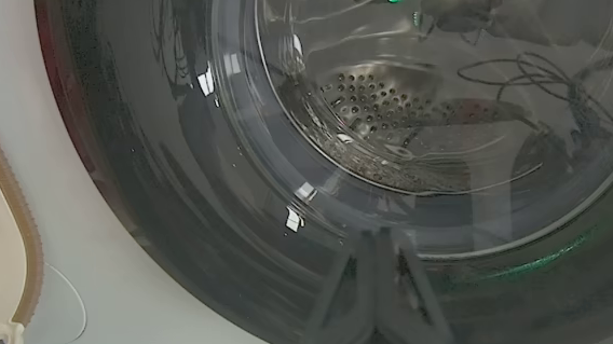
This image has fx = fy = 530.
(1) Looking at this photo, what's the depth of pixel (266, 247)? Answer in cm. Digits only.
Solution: 37.3
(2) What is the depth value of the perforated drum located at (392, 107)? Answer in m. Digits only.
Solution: 0.370
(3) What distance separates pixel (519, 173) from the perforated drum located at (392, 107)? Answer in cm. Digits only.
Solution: 10.1
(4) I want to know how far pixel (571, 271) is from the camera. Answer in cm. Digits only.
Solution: 33.0
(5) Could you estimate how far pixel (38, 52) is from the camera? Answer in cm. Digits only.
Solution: 37.1
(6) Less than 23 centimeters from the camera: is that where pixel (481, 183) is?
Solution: no
